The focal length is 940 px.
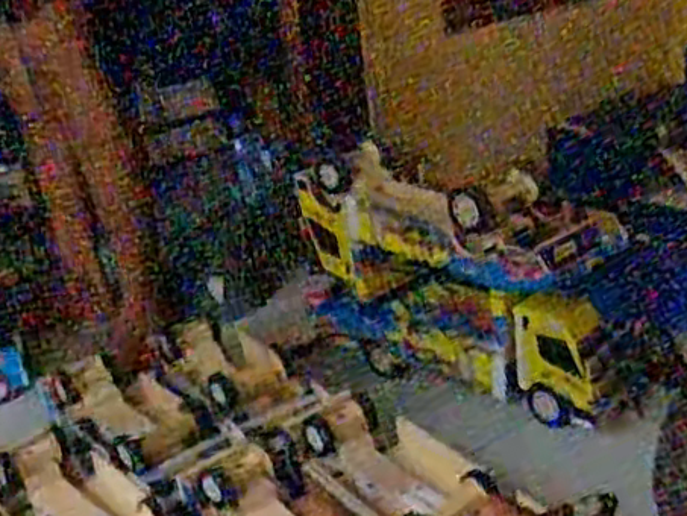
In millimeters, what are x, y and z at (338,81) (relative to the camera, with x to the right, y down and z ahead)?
(-7, -263, 1390)

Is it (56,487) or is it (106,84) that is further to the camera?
(106,84)

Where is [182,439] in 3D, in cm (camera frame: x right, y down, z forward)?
(-18.9, 21.3, 110.0)

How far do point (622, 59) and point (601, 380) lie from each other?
404 mm

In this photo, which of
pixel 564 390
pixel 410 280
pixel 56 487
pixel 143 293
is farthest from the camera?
pixel 143 293

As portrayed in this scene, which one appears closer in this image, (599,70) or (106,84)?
(599,70)

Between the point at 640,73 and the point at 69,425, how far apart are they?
83.4 cm

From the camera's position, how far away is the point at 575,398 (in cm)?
118.2

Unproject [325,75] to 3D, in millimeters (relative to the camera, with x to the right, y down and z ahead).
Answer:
(-27, -272, 1394)

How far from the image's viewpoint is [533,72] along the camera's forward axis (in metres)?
1.28

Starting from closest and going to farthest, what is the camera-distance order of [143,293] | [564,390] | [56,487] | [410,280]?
[56,487] < [564,390] < [410,280] < [143,293]

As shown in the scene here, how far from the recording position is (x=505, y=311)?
3.893 ft

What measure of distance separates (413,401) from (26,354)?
0.58 meters

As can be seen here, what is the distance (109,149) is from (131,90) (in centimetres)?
9.7

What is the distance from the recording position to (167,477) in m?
1.05

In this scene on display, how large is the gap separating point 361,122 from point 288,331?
333 mm

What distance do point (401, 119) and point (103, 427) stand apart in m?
0.61

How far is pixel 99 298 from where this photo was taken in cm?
144.6

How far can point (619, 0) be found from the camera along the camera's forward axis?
1156 millimetres

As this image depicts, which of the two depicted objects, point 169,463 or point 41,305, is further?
point 41,305

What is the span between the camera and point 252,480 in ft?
3.23

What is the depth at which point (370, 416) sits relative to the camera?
108.5 centimetres

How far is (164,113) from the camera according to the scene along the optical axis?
56.97 inches
